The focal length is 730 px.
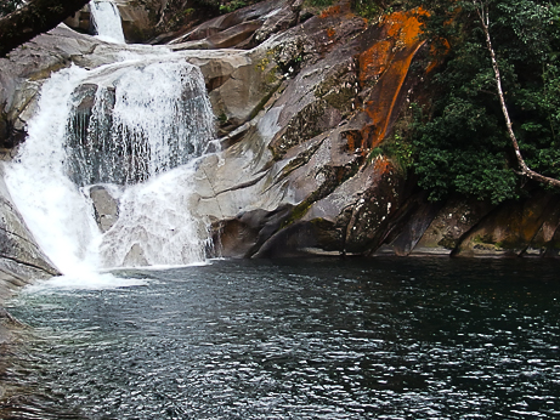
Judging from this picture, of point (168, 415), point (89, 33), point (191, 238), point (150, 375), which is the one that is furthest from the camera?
point (89, 33)

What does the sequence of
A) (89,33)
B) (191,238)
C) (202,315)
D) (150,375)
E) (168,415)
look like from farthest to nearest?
(89,33) → (191,238) → (202,315) → (150,375) → (168,415)

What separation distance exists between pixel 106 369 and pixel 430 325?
6394mm

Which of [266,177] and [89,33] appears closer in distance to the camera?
[266,177]

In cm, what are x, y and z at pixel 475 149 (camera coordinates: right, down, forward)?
(700, -215, 2614)

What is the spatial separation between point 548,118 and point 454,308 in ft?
40.2

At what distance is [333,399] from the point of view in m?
10.0

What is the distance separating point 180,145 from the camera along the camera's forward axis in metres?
27.2

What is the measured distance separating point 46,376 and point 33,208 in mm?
13731

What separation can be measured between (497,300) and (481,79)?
35.2 feet

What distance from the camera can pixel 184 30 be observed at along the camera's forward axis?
38942mm

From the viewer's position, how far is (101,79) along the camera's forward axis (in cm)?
2790

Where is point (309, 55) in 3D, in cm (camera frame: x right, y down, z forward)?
(114, -606, 2860)

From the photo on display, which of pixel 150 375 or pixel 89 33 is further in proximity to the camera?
pixel 89 33

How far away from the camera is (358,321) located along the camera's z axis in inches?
586

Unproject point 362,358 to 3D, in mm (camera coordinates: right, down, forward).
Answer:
(1366, 2460, 12085)

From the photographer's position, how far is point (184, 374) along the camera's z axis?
1116 cm

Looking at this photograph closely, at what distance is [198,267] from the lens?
22.8m

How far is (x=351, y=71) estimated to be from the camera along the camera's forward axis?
27317mm

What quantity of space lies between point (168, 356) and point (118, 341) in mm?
1392

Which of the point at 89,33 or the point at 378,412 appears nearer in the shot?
the point at 378,412

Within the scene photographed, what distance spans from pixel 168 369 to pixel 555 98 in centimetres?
1845

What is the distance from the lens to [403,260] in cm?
2448
